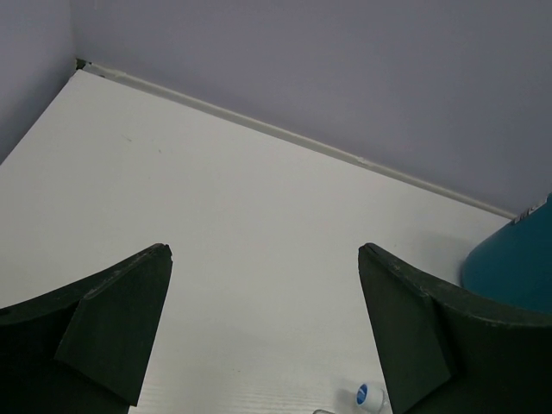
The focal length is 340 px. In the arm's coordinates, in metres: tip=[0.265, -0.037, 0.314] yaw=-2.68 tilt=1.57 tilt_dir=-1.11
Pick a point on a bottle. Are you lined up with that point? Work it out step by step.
Bottle: pixel (373, 398)
Where the gripper would land, going straight down: (174, 389)
Gap right in the image ≈ 0.232 m
Gap up in the image ≈ -0.003 m
Image right, in the arm's axes = (cos(yaw), sin(yaw)) = (cos(-2.68), sin(-2.68)) = (-0.895, -0.445)
Image up, in the arm's axes = (-sin(yaw), cos(yaw)) = (0.445, -0.895)
Move = gap right · image right + gap up · image up = 0.232 · (-0.895, -0.445) + (-0.003) · (0.445, -0.895) = (-0.209, -0.101) m
Target = tip + move = (0.265, -0.037) + (-0.209, -0.101) = (0.056, -0.138) m
Distance to move = √((-0.209)² + (-0.101)²) = 0.232 m
Lined up (within 0.02 m)? 0.232 ≥ 0.02, so no
